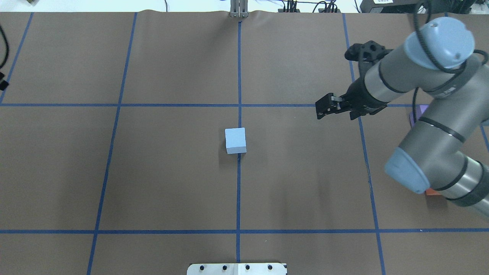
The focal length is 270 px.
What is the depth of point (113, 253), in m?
0.733
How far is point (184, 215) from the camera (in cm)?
77.1
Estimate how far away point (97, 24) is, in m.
1.020
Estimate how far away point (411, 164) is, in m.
0.829
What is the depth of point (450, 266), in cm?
73.5
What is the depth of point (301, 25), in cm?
102.7
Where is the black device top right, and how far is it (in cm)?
(367, 6), 115.0 cm
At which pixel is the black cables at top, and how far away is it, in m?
(289, 6), 1.131 m
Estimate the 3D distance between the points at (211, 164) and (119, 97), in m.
0.394
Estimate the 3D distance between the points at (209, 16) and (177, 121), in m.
0.450
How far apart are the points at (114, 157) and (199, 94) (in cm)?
33.6
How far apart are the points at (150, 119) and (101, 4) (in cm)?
70.1
